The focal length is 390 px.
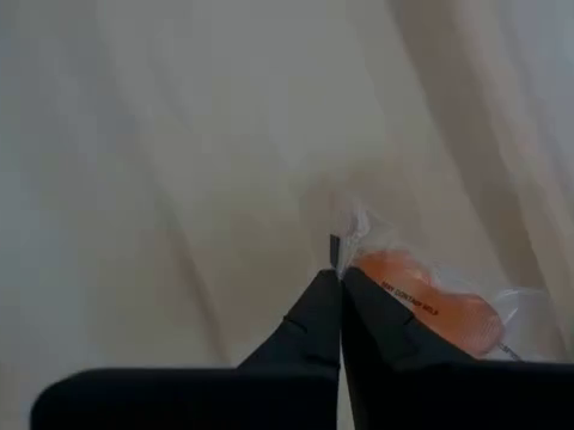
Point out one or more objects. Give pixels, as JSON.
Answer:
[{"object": "orange sweet", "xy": [421, 302]}]

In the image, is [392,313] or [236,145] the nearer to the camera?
[392,313]

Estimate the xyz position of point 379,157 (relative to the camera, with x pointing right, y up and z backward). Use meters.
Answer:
(0.038, 0.024, -0.159)

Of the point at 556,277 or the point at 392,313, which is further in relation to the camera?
the point at 556,277

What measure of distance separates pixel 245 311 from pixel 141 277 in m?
0.041

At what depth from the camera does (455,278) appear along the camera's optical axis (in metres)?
0.164

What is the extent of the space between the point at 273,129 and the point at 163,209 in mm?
52

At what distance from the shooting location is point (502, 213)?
0.168m

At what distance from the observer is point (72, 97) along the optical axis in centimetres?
14.0

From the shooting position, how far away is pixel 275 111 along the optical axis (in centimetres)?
15.2

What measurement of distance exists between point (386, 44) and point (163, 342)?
0.485ft

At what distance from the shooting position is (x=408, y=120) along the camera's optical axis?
161 mm

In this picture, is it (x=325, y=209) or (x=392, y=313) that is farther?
(x=325, y=209)

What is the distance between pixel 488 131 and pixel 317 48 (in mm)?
82

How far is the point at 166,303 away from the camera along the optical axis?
0.477ft

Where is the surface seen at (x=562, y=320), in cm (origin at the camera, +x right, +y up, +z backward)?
(12.5, -4.8, -17.2)

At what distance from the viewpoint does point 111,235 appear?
14.2cm

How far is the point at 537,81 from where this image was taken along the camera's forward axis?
17.1 cm
